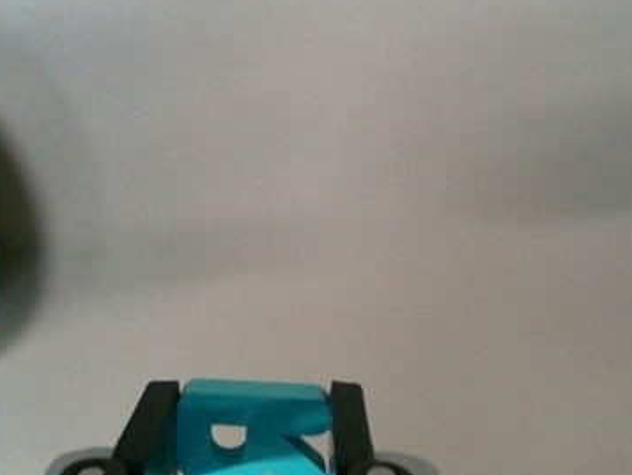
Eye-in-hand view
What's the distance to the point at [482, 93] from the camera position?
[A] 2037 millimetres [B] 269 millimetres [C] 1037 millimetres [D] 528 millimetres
[B] 269 millimetres
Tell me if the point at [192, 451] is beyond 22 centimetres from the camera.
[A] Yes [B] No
[B] No
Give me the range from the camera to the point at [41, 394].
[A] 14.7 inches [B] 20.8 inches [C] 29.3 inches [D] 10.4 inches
[A] 14.7 inches
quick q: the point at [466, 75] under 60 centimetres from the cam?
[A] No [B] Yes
[B] Yes
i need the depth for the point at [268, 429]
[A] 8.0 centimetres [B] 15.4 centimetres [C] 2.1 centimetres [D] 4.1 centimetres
[B] 15.4 centimetres
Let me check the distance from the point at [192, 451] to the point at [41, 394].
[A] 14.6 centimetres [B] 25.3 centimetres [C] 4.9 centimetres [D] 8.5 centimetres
[B] 25.3 centimetres
